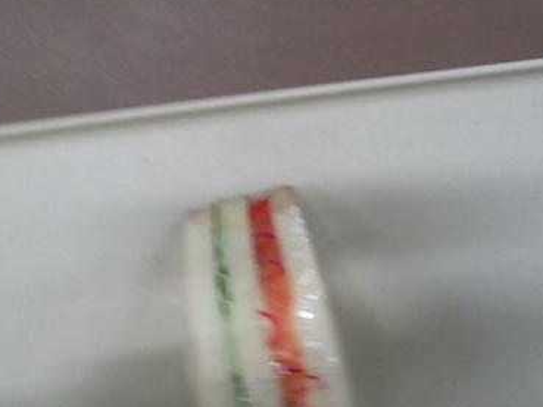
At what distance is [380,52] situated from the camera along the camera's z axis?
0.790ft

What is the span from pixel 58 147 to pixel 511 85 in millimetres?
191

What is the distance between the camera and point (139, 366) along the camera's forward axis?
254 millimetres

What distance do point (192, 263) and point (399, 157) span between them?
0.101 meters

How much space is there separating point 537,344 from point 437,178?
0.309 ft

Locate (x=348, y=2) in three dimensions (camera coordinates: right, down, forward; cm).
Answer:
(3.1, -8.0, 23.8)

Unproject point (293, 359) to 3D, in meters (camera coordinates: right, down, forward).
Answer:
(0.007, 0.052, 0.186)

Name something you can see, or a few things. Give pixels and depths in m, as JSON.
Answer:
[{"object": "tray", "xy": [495, 188], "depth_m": 0.252}]

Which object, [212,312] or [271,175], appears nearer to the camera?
[212,312]

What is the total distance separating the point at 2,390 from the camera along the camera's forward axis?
9.90 inches

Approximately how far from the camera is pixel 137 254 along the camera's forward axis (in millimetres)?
246

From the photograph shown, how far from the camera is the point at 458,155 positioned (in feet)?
0.816

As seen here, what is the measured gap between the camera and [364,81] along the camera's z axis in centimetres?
24.1

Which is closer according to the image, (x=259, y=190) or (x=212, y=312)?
(x=212, y=312)

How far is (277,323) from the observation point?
189 millimetres

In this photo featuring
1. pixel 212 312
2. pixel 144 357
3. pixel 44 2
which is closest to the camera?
pixel 212 312

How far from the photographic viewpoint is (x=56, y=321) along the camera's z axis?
9.78 inches

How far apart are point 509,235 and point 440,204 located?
0.035 m
